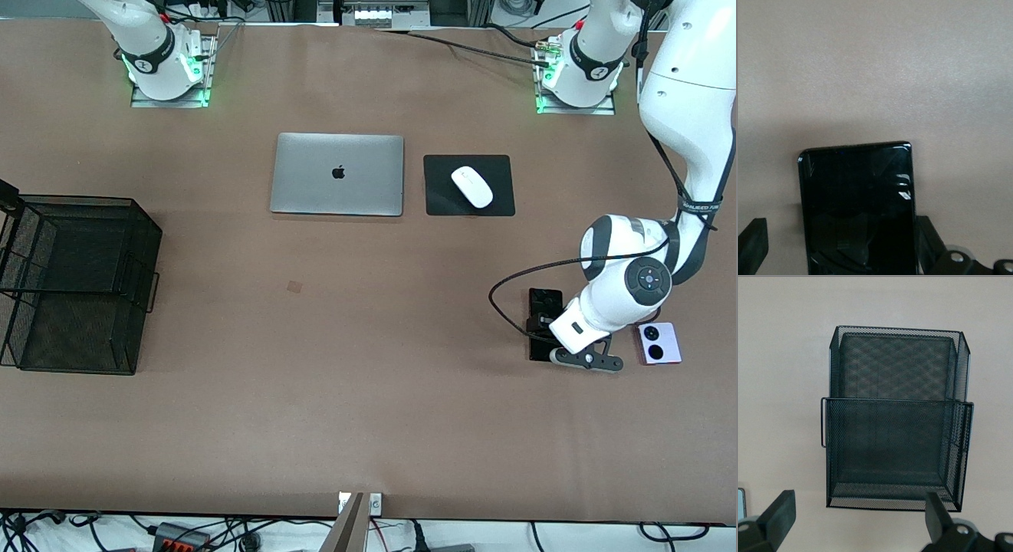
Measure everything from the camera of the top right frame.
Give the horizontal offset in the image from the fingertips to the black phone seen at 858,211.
It's 0.4 in right.
